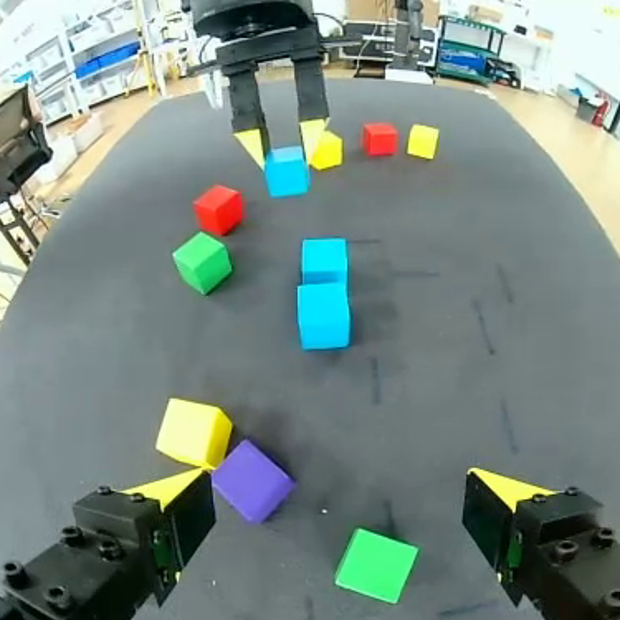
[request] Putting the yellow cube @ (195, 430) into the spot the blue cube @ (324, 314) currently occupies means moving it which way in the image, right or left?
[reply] right
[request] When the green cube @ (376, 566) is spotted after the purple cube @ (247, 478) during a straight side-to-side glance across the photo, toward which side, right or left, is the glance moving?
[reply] right
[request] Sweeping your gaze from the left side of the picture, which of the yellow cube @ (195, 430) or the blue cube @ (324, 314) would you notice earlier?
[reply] the yellow cube
